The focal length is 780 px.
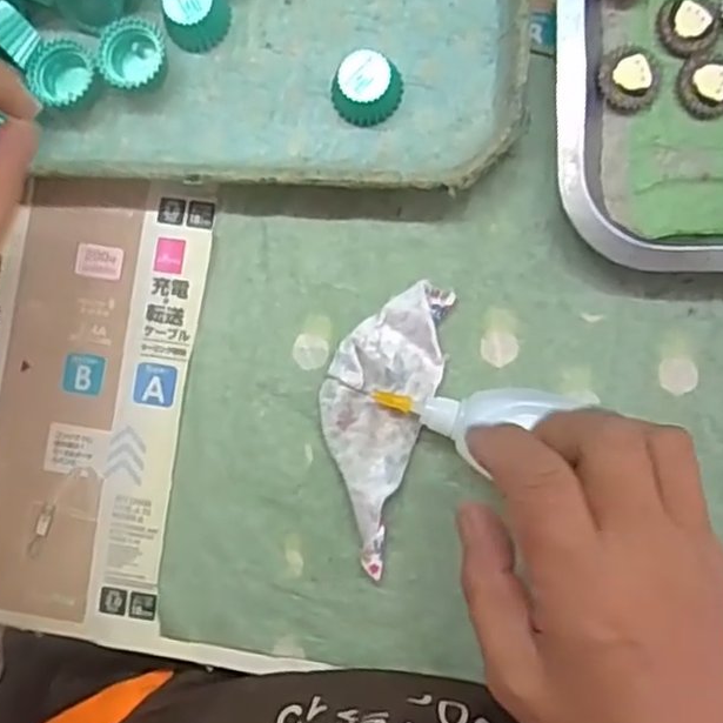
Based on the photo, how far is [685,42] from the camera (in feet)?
1.166

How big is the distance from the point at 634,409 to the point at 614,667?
0.458 ft

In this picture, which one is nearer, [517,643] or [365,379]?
[517,643]

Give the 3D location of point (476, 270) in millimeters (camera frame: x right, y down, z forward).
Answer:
(53, -42, 364)

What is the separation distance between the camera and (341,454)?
364mm

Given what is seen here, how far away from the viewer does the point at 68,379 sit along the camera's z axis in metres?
0.378

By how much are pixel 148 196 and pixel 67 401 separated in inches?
4.19

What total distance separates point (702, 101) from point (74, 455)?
335mm

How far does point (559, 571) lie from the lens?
0.822 ft

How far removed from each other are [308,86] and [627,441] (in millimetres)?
220

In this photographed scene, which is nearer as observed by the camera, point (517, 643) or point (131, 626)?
point (517, 643)

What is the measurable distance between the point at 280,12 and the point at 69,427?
223 millimetres

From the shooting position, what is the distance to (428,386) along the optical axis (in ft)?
1.179

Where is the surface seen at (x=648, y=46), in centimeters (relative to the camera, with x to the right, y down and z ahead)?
(13.1, -14.4, 36.0)

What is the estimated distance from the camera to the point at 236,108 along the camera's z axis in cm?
37.3

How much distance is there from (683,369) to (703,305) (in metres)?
0.031

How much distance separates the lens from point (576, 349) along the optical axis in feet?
1.190

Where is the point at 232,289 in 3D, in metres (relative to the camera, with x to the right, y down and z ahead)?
(-0.062, -0.034, 0.373)

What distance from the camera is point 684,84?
354mm

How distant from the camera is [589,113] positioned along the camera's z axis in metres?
0.350

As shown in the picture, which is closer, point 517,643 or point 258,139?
point 517,643
